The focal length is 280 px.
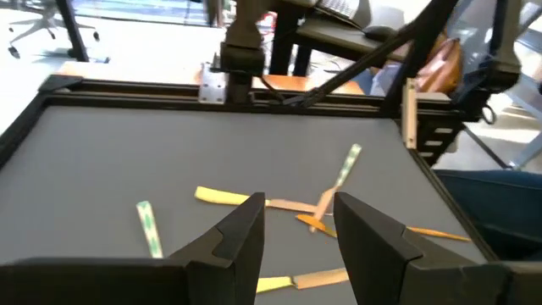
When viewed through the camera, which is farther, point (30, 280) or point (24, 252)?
point (24, 252)

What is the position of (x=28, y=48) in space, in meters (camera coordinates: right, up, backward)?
(-2.031, 0.885, -2.250)

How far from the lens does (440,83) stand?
1.226 metres

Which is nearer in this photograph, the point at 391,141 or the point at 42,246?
the point at 42,246

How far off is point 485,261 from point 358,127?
1.091 ft

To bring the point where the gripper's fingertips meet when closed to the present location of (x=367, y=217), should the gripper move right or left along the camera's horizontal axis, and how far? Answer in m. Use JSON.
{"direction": "right", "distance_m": 0.018}

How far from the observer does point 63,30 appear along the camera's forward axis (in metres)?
2.343

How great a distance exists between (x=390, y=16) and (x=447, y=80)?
43.9cm

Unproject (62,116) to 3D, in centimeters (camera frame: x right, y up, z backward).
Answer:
(-38.7, 7.1, -49.7)

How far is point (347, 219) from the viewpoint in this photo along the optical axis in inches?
3.55

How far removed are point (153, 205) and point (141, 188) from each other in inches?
1.49

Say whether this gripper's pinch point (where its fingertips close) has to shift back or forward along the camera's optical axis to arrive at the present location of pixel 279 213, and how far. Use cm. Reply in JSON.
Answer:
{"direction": "forward", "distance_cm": 30.9}

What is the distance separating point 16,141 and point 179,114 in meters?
0.258

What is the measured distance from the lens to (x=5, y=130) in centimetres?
42.7

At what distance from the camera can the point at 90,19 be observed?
2729 mm

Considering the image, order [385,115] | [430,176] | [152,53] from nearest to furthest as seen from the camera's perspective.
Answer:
[430,176], [385,115], [152,53]

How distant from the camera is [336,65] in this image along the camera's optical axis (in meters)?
2.619

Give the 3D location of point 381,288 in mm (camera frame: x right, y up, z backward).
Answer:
(28, -34, -69)

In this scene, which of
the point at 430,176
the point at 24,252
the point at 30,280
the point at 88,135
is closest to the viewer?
the point at 30,280

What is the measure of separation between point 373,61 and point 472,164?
1903mm

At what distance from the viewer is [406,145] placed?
0.601 metres

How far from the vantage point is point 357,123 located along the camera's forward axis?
63.2 cm

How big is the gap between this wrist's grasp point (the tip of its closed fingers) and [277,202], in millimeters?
326

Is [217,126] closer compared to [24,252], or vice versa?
[24,252]

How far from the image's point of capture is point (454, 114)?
2.306 feet

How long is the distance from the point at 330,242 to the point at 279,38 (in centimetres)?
71.7

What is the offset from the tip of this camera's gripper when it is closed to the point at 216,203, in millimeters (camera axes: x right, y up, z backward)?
(-96, -54, -304)
